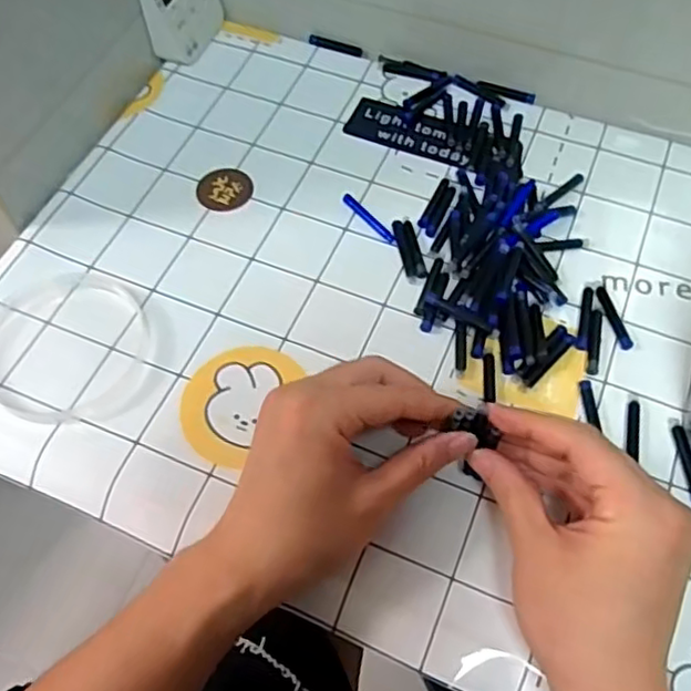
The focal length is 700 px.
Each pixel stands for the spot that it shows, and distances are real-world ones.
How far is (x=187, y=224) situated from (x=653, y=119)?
1.168 ft

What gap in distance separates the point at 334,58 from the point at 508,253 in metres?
0.250

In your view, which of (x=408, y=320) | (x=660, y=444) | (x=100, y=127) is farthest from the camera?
(x=100, y=127)

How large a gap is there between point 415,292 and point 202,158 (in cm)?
19.7

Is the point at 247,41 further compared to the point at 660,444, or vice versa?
the point at 247,41

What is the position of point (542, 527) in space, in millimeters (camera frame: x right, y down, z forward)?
(93, 86, 332)

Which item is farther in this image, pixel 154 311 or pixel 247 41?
pixel 247 41

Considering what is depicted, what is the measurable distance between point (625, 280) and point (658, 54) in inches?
6.79

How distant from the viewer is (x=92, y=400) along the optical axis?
422 mm

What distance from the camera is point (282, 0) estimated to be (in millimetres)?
593

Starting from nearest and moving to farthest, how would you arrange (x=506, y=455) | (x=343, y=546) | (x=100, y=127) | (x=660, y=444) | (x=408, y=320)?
(x=343, y=546), (x=506, y=455), (x=660, y=444), (x=408, y=320), (x=100, y=127)

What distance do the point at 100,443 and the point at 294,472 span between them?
0.147 meters

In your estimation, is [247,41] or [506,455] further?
[247,41]

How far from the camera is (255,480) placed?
337 millimetres

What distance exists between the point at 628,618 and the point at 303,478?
0.149 metres

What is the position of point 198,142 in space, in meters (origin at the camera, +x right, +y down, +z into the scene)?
(-0.112, -0.155, 0.537)

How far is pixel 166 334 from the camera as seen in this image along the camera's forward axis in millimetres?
446

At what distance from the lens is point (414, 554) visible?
37.6 centimetres

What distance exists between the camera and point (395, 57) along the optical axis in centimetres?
58.1

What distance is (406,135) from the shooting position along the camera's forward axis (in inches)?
21.38

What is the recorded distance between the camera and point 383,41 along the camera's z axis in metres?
0.579

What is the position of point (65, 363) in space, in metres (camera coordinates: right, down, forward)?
(-0.172, 0.011, 0.433)

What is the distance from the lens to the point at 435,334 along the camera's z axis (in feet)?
1.470
